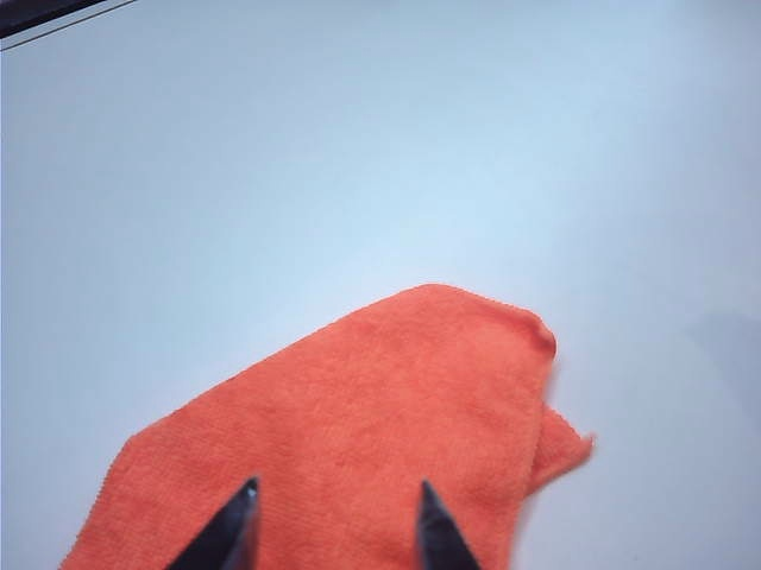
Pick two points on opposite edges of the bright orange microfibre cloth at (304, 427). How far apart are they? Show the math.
Real size ≈ 16.3 cm
Endpoints: (148, 427), (571, 427)
Apparent size = 571 − 148 = 423 px
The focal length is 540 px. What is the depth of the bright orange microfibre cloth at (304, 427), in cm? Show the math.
Depth = focal length × real size / apparent size = 540 × 16.3 / 423 = 20.8 cm
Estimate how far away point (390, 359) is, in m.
0.221
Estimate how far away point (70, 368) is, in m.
0.236
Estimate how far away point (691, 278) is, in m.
0.264
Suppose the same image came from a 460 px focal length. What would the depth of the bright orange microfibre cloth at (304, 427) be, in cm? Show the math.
Depth = focal length × real size / apparent size = 460 × 16.3 / 423 = 17.7 cm
